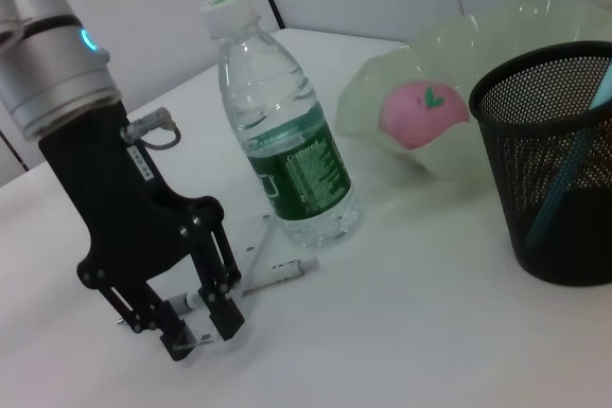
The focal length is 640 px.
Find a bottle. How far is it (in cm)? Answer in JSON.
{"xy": [286, 143], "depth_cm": 40.9}
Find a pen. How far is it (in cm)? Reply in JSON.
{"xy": [278, 271], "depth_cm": 43.6}
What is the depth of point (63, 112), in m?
0.321
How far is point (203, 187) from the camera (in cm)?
60.9
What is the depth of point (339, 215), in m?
0.446
